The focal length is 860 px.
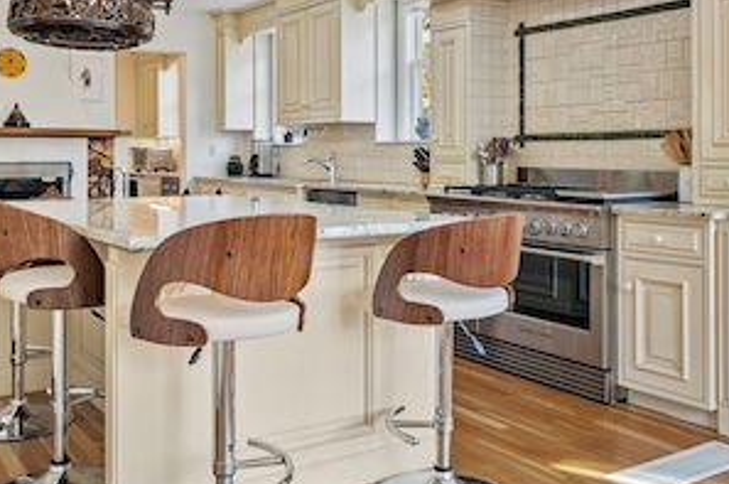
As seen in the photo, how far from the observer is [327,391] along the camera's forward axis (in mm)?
2988

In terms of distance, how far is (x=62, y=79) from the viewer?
7233 mm

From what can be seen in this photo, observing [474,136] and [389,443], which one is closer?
[389,443]

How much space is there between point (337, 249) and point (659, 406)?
1854 millimetres

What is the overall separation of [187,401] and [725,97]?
270 cm

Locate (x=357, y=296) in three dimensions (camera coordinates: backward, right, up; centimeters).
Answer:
(-301, -3, -18)

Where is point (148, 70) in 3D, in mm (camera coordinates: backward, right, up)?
(-10510, -2700, 2148)

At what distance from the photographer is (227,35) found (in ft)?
26.2

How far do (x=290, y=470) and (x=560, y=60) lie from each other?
3.25 meters

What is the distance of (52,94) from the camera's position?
23.6 feet

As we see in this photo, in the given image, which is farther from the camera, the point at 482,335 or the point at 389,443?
the point at 482,335

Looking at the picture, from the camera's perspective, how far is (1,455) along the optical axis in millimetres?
3284

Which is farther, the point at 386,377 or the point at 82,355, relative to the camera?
the point at 82,355

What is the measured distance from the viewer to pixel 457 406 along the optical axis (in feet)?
13.0

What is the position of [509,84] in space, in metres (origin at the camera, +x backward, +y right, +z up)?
(-5.24, 0.88, 0.96)

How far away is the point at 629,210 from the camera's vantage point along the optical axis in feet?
12.9

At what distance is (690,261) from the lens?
3.74 m

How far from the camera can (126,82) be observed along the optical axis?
11.0m

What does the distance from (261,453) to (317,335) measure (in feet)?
1.36

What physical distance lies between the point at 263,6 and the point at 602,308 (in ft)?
15.4

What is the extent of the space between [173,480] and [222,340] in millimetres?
662

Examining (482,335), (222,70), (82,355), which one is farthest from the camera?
(222,70)

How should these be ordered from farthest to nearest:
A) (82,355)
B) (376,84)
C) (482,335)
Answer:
(376,84) > (482,335) > (82,355)
